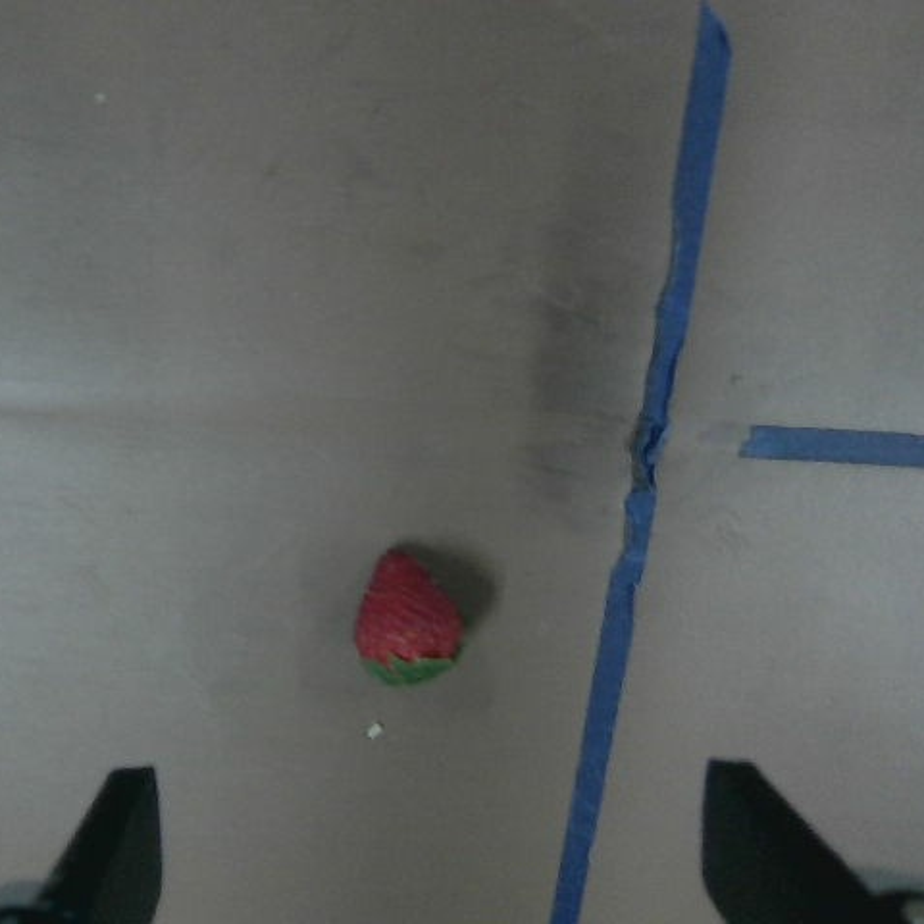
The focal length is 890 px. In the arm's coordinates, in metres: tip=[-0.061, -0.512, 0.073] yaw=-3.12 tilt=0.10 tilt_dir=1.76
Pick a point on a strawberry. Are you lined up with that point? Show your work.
Strawberry: pixel (409, 626)
Going straight down, the gripper lands at: (404, 637)
Error right in the picture ≈ 0.001 m
Error up in the picture ≈ 0.003 m
Picture right, in the arm's axes = (cos(yaw), sin(yaw)) = (cos(-3.12), sin(-3.12)) = (-1.000, -0.022)
Picture up, in the arm's axes = (-sin(yaw), cos(yaw)) = (0.022, -1.000)
Move = error right × picture right + error up × picture up = 0.001 × (-1.000, -0.022) + 0.003 × (0.022, -1.000) = (-0.001, -0.003) m
New position = tip + move = (-0.061, -0.512) + (-0.001, -0.003) = (-0.062, -0.515) m
Distance to move = √((-0.001)² + (-0.003)²) = 0.003 m
Lined up (within 0.02 m)? 0.003 < 0.02, so yes
